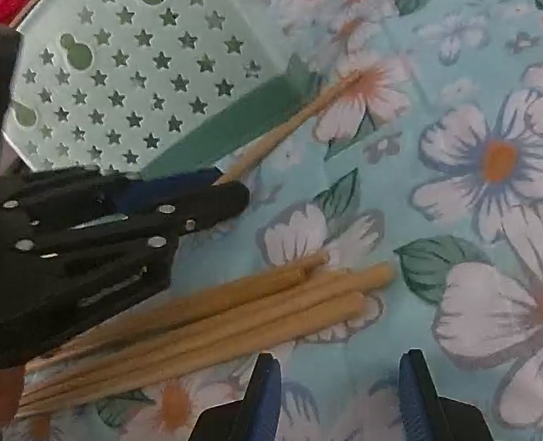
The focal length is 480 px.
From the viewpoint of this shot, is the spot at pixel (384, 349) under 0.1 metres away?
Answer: No.
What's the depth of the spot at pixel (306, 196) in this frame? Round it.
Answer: 0.19 metres.
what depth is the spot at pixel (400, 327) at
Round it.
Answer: 0.13 metres.
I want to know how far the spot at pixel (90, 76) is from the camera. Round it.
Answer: 0.24 metres.
